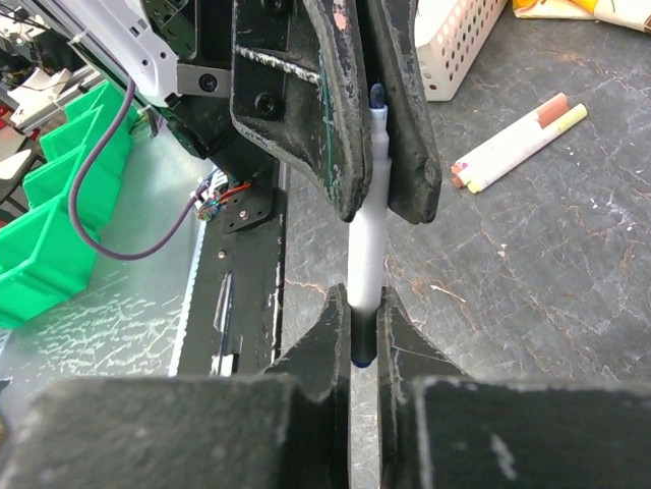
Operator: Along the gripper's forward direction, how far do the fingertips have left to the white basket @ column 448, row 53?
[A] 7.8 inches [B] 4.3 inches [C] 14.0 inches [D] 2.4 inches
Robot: [C] 14.0 inches
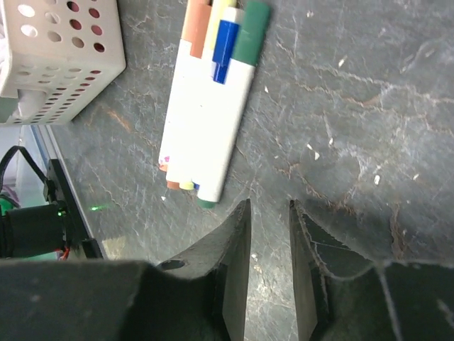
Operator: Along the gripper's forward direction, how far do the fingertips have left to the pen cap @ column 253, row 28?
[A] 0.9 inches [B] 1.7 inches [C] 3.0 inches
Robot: [C] 3.0 inches
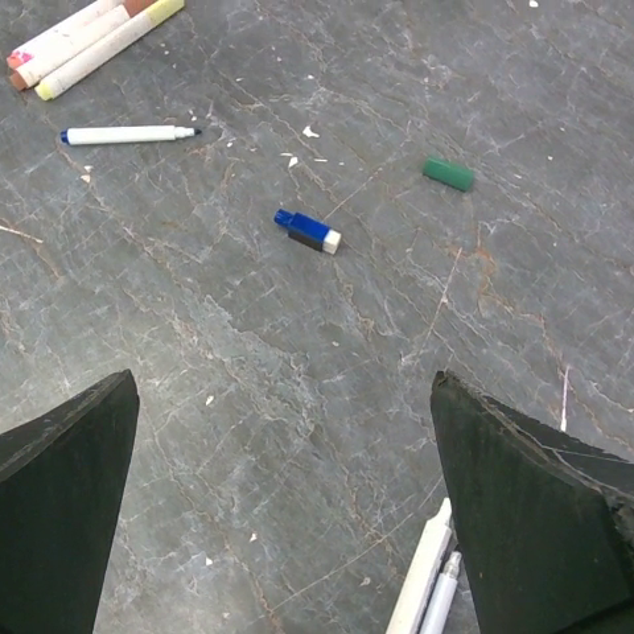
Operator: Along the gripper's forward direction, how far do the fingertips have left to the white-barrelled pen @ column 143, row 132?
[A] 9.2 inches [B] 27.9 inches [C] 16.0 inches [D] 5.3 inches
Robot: [A] 9.2 inches
